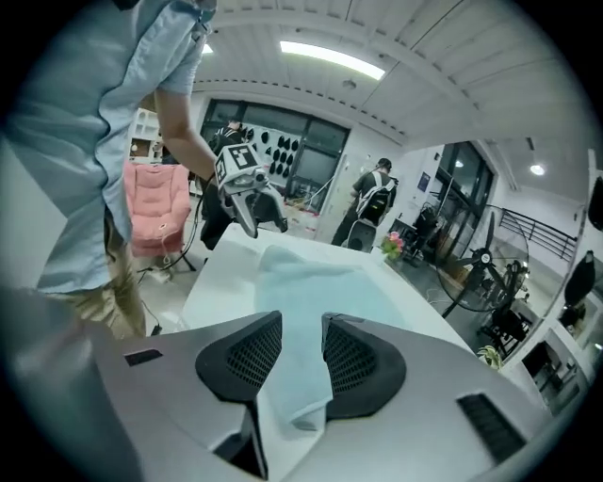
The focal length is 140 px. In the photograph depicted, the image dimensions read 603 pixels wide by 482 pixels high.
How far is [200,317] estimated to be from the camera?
158 mm

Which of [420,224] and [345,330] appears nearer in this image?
[345,330]

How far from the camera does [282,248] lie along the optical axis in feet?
1.412

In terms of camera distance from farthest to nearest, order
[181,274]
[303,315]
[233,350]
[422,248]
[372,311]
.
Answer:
[422,248] → [181,274] → [372,311] → [303,315] → [233,350]

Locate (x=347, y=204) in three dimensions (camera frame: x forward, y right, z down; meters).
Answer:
(2.643, 0.872, -0.756)

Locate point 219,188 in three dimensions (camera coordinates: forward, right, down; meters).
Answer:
(0.263, -0.174, -0.115)

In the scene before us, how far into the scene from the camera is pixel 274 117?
2.637m

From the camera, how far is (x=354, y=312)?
0.908 ft

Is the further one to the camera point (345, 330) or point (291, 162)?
point (291, 162)

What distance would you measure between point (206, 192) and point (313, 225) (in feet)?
7.296

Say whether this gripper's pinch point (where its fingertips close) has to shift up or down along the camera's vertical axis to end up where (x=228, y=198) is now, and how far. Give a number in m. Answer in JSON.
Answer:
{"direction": "up", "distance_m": 0.146}

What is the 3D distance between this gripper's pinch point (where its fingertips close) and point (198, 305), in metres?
0.164

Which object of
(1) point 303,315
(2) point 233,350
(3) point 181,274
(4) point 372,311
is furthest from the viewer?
(3) point 181,274

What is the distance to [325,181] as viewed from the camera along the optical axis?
10.266 feet

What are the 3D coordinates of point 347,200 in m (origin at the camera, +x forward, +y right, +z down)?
(2.620, 0.867, -0.825)

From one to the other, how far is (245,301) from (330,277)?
230 millimetres

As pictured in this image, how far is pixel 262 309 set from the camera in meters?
0.215

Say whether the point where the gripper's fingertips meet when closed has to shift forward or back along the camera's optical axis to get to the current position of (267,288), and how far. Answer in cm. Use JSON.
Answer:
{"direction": "forward", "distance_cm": 15.4}

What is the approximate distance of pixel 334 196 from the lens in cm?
261.2

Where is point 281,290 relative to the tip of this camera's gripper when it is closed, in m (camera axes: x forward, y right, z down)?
(0.163, -0.034, 0.039)

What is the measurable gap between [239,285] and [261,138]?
370.3cm

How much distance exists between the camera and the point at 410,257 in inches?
123.30

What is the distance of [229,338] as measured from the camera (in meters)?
0.063

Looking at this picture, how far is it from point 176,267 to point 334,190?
266.7 cm

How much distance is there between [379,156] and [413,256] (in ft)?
8.670

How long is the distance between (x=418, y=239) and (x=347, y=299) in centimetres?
415.4

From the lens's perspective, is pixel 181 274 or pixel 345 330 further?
pixel 181 274
